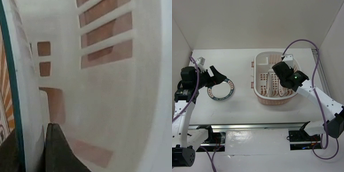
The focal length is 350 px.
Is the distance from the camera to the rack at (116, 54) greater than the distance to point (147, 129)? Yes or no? yes
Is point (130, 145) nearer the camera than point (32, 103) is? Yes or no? no
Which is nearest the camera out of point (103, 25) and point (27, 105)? point (27, 105)
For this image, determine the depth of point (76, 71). 358 millimeters
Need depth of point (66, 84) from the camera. 352 millimeters
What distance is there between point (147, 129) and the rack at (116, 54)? 79 millimeters
